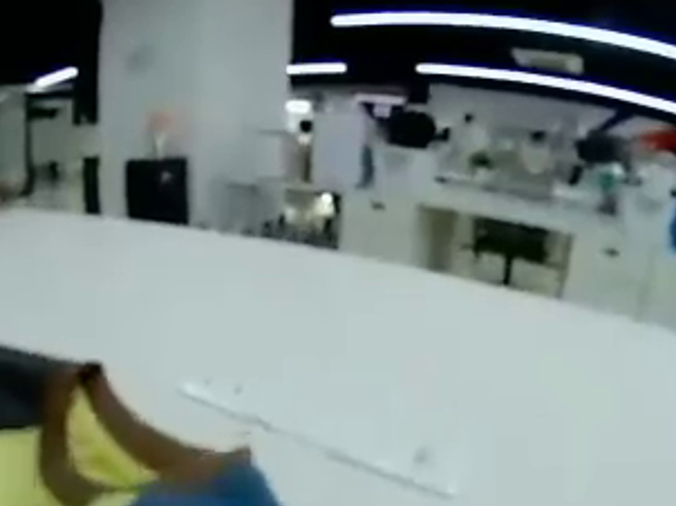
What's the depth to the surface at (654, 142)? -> The distance between the lens and the surface at (654, 142) is 17.8 feet.
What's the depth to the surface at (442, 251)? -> The distance between the lens and the surface at (442, 251) is 8.9 feet.
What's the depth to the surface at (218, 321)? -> The distance between the lens and the surface at (218, 321) is 2.1 feet.
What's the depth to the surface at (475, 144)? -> The distance between the lens and the surface at (475, 144) is 16.9 feet.
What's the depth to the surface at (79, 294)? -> The distance between the lens and the surface at (79, 294) is 2.3 feet.
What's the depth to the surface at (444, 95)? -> The distance between the lens and the surface at (444, 95) is 20.6 feet.
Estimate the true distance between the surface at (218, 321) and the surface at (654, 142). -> Straight-line distance, the surface at (218, 321) to the surface at (654, 142): 22.7 feet.
